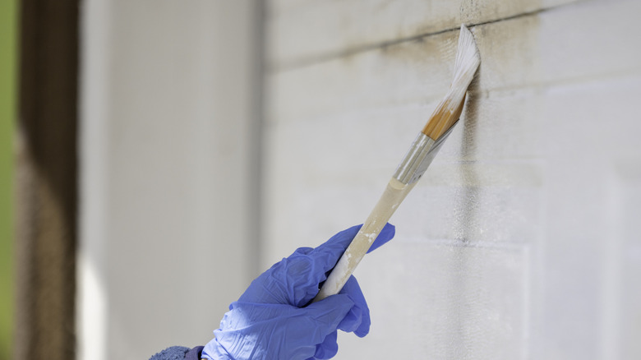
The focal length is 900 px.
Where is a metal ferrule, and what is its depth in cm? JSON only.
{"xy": [419, 157], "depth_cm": 58.0}
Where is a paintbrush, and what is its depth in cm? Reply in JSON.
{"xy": [409, 163], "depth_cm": 58.0}
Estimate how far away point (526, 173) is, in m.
0.608
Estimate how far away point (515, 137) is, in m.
0.614
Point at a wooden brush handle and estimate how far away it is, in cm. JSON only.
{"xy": [364, 237], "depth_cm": 59.2}
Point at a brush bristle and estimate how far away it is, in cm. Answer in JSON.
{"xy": [457, 86], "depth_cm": 60.7}
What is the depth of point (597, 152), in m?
0.567
